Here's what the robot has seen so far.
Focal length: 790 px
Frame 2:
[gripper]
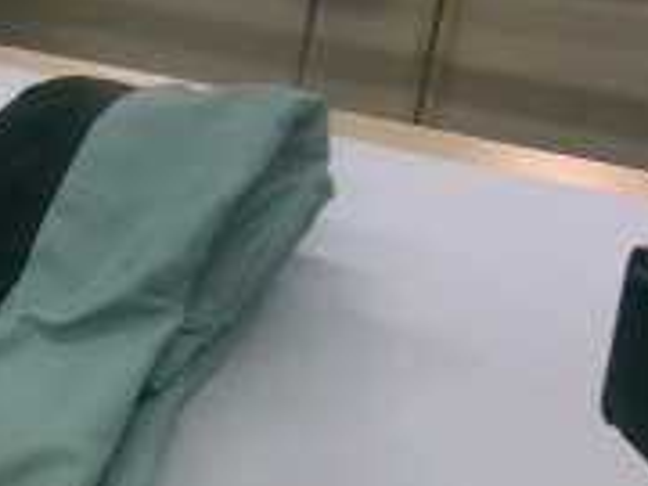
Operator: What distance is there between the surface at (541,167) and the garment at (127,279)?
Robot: Roughly 14.4 inches
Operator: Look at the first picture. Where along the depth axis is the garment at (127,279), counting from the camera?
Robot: Roughly 8.9 inches
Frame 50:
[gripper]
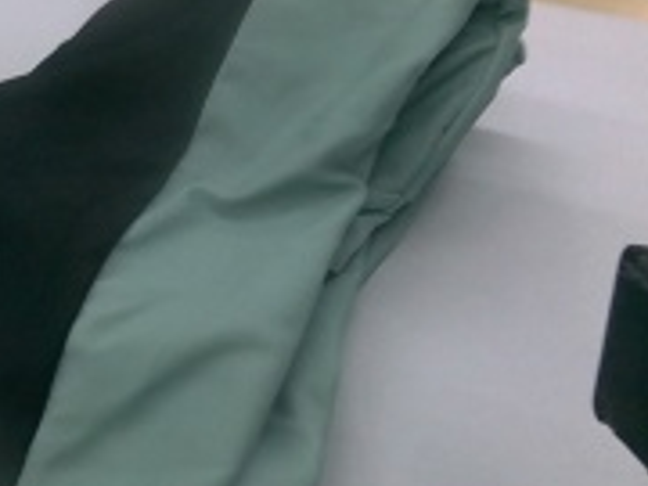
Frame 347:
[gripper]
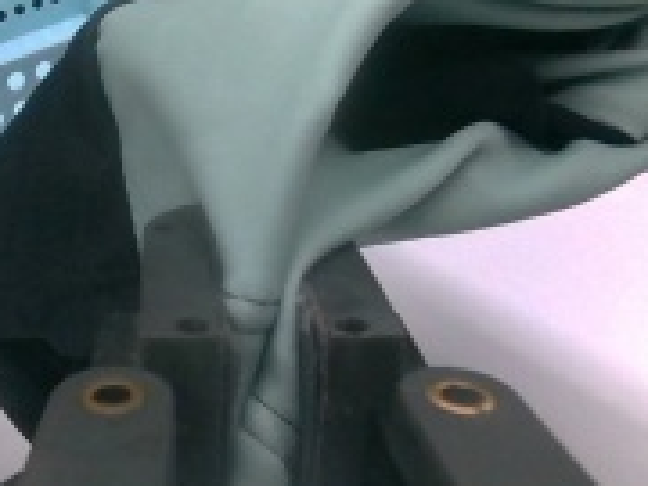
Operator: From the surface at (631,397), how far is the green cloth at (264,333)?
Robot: Roughly 10.0 inches
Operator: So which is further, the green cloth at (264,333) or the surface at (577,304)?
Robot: The surface at (577,304)
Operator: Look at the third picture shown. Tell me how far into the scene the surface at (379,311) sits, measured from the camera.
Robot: Roughly 3.3 inches
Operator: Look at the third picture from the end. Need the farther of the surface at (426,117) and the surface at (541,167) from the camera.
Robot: The surface at (426,117)
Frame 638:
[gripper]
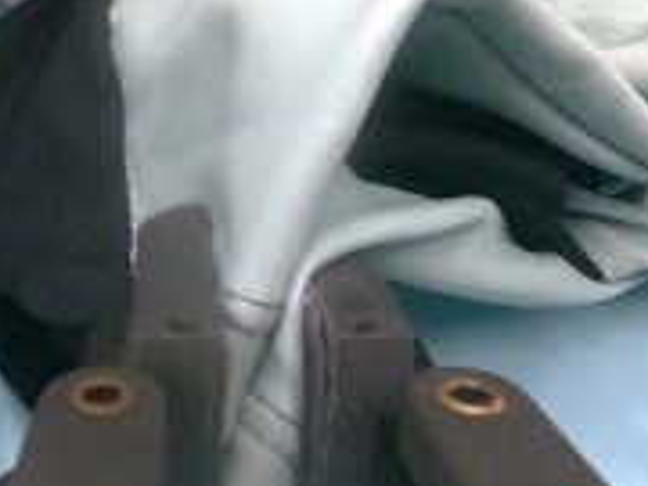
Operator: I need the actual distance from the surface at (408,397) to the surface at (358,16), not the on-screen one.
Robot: Roughly 1.7 inches
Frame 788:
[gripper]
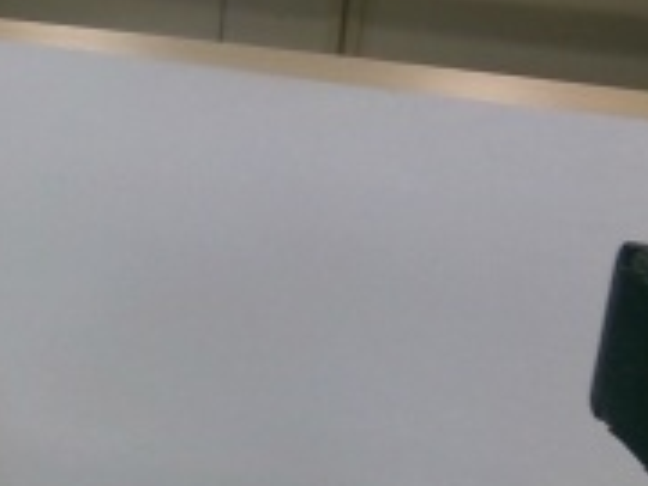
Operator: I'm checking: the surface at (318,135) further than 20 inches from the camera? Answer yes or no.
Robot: No
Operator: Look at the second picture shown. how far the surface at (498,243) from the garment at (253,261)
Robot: Roughly 4.0 inches
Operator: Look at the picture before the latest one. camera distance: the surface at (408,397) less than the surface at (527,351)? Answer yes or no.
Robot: Yes
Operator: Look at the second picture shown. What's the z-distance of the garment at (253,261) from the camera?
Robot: Roughly 7.7 inches
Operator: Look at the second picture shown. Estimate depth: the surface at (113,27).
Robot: Roughly 10.2 inches
